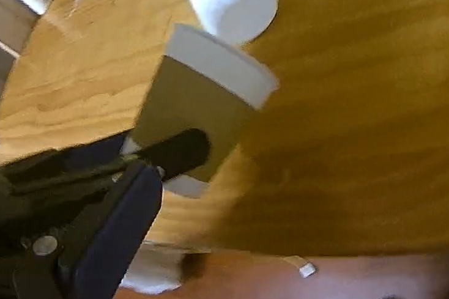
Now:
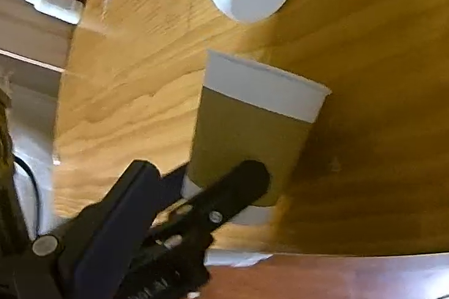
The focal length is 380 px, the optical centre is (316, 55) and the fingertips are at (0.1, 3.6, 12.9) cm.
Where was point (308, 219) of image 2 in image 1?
[251, 220]
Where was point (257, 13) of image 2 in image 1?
[236, 37]
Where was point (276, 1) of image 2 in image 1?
[256, 30]
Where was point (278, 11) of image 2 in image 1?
[252, 40]
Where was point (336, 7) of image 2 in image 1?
[306, 44]
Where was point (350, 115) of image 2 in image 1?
[303, 134]
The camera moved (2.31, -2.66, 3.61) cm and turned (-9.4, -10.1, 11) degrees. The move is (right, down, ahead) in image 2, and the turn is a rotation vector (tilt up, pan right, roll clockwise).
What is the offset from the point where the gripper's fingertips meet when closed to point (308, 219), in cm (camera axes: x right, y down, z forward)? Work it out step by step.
Same point in image 1: (251, 220)
Lens distortion: noticeable, but triangulation still works here
Corrected for the turn = (251, 220) rotated by (9.4, 10.1, -11) degrees = (345, 152)
Parallax in y = 152 - 219 = -67 px
Pixels from centre = 152 - 55 = 97 px
Depth = (focal length × move down - pixels from centre × move ahead) / parallax = (380 × (-2.66) - 97 × 3.61) / (-67) = (-1010.8 - 350.17) / (-67) = -1360.97 / (-67) = 20.3 cm
Right of the camera ≈ -0.4 cm
Down from the camera ≈ 9.4 cm
From the fingertips = (right, down, depth) - fingertips = (-0.4, 9.4, 20.3) - (0.1, 3.6, 12.9) = (-0.5, 5.8, 7.4) cm
Is that point where the fingertips would close? no
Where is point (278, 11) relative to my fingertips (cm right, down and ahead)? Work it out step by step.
Same point in image 1: (252, 40)
Lens distortion: small
Corrected for the turn = (252, 40) rotated by (9.4, 10.1, -11) degrees = (311, -16)
Parallax in x = 311 - 278 = 33 px
Pixels from centre = 311 - 316 = -5 px
Depth = (focal length × move right - pixels from centre × move ahead) / parallax = (380 × 2.31 - (-5) × 3.61) / 33 = (877.8 - (-18.05)) / 33 = 895.85 / 33 = 27.1 cm
Right of the camera = (x - centre x) × depth / focal length = (278 - 316) × 27.1 / 380 = -2.7 cm
Down from the camera = (y - centre y) × depth / focal length = (11 - 55) × 27.1 / 380 = -3.1 cm
From the fingertips = (right, down, depth) - fingertips = (-2.7, -3.1, 27.1) - (0.1, 3.6, 12.9) = (-2.8, -6.7, 14.2) cm
Is that point where the fingertips would close? no
